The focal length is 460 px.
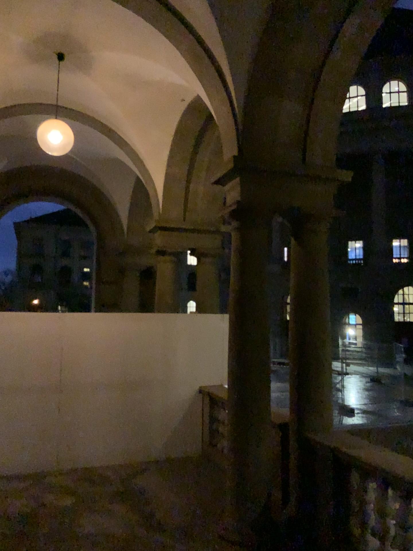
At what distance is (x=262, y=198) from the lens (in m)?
4.36

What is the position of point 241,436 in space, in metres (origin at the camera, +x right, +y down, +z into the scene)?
(0.32, 1.50, 4.12)

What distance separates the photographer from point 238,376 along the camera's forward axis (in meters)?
4.18

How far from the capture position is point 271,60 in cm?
416

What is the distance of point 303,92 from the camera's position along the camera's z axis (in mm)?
4406

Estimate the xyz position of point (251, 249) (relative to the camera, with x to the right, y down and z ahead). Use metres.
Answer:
(0.43, -0.19, 4.34)

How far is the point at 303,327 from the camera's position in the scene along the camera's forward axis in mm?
4547

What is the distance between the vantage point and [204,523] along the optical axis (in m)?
4.44

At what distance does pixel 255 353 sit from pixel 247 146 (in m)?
1.92

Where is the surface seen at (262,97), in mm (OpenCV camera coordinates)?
(527, -1602, 4273)

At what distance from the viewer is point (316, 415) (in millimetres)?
4344

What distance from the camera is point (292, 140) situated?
178 inches

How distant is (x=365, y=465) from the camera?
11.6ft

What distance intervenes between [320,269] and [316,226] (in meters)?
0.42
